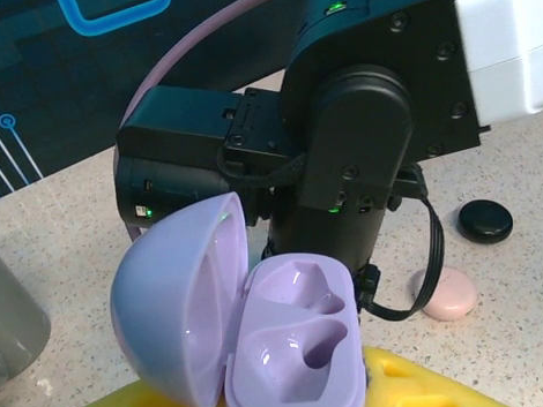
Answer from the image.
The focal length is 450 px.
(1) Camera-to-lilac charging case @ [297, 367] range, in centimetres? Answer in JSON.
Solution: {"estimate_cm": 6.9}
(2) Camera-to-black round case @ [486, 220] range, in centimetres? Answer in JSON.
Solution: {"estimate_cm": 40.8}
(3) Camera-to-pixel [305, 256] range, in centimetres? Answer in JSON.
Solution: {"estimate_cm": 9.2}
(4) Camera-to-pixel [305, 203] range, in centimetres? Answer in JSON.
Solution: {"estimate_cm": 17.2}
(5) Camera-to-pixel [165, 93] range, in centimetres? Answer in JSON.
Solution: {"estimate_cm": 21.0}
